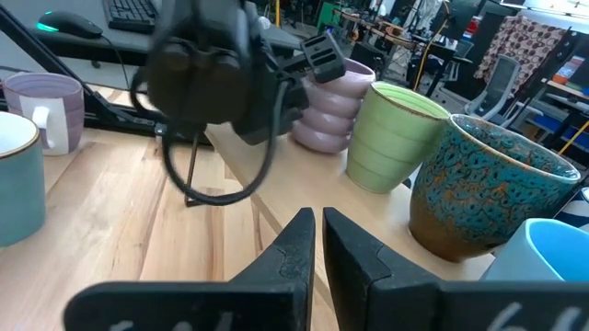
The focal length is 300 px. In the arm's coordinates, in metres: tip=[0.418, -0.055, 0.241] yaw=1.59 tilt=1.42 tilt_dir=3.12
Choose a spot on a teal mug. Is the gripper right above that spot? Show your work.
Teal mug: pixel (21, 150)
Going straight down, the gripper lands: below the image
Error right in the image: about -0.241 m
Error up in the image: about 0.166 m
Image right, in the arm's axes = (cos(yaw), sin(yaw)) = (cos(1.59), sin(1.59)) = (-0.019, 1.000)
Image up, in the arm's axes = (-sin(yaw), cos(yaw)) = (-1.000, -0.019)
Move = error right * image right + error up * image up = -0.241 * (-0.019, 1.000) + 0.166 * (-1.000, -0.019) = (-0.161, -0.244) m
New position = tip + move = (0.418, -0.055) + (-0.161, -0.244) = (0.257, -0.299) m
Length of the move = sqrt((-0.161)^2 + (-0.244)^2) = 0.292 m
Lined up (within 0.02 m)? 0.292 >= 0.02, so no
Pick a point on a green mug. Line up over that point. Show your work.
Green mug: pixel (401, 119)
Going straight down, the gripper lands: below the image
Error right in the image: about 0.095 m
Error up in the image: about 0.175 m
Image right, in the arm's axes = (cos(yaw), sin(yaw)) = (cos(1.59), sin(1.59)) = (-0.019, 1.000)
Image up, in the arm's axes = (-sin(yaw), cos(yaw)) = (-1.000, -0.019)
Move = error right * image right + error up * image up = 0.095 * (-0.019, 1.000) + 0.175 * (-1.000, -0.019) = (-0.177, 0.092) m
New position = tip + move = (0.418, -0.055) + (-0.177, 0.092) = (0.241, 0.037) m
Length of the move = sqrt((-0.177)^2 + 0.092^2) = 0.199 m
Lined up before moving (within 0.02 m)? 0.199 >= 0.02, so no
